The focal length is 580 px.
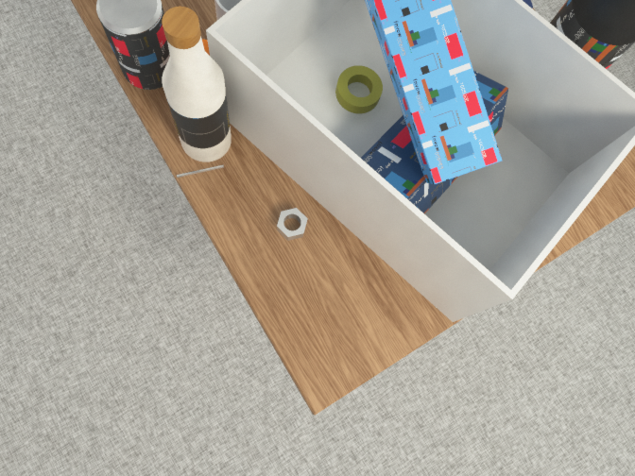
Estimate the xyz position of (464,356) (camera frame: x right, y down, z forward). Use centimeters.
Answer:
(34.0, 27.4, 133.2)

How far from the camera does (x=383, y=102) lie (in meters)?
0.741

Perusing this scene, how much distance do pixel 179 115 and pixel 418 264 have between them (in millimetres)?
293

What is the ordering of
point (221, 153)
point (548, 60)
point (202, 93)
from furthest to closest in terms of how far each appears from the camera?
point (221, 153), point (548, 60), point (202, 93)

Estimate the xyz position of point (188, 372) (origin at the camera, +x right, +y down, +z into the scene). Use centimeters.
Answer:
(-27.9, 29.2, 126.9)

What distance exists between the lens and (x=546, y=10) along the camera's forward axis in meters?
1.606

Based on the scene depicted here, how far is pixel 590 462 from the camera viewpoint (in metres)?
1.295

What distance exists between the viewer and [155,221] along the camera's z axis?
1.349m

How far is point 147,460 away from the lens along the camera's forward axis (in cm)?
121.6

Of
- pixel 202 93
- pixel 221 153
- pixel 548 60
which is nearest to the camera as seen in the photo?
pixel 202 93

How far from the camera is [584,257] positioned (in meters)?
1.424

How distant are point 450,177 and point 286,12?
270mm

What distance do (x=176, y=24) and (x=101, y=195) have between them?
3.117 ft

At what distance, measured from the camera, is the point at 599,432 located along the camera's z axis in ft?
4.314

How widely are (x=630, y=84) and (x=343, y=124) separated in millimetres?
1213

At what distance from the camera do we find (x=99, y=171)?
1.368 meters

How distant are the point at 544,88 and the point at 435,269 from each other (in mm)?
257

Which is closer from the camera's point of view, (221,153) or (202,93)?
(202,93)

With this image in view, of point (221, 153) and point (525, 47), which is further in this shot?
point (221, 153)

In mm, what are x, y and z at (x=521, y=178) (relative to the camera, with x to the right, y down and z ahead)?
(259, -75, 731)

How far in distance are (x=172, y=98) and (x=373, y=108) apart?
0.894ft

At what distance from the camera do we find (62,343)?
126.2 cm
